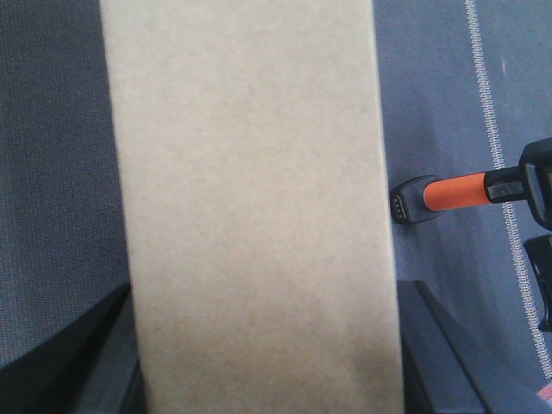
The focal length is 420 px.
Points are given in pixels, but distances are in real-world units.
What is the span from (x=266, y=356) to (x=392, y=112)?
18.05 inches

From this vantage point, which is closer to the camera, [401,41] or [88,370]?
[88,370]

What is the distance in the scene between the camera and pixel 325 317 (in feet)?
0.24

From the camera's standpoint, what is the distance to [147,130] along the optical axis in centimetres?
7.5

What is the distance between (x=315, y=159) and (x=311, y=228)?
0.040 feet

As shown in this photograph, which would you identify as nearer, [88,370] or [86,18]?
[88,370]

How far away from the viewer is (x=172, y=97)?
0.247 ft

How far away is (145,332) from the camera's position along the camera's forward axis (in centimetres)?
7.4

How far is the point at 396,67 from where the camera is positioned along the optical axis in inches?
20.00

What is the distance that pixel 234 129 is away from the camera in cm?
7.5

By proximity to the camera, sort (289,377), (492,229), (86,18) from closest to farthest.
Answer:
(289,377)
(86,18)
(492,229)

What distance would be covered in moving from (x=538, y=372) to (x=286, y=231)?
0.64 m

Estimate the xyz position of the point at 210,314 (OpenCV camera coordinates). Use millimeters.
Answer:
(-10, 21, 73)

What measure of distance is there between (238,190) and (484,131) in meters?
0.62

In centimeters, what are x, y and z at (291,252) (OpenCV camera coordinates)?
(0.4, 1.1, 7.3)

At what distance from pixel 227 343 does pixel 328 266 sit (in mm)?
22

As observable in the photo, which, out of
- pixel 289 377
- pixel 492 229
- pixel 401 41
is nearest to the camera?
pixel 289 377

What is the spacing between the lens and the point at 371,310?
0.07 metres

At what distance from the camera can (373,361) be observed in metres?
0.07

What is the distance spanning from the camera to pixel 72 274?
28.1 cm

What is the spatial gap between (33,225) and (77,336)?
22.9 cm

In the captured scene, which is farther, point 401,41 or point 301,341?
point 401,41

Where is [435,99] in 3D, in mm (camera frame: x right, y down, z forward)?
(213, -115, 547)
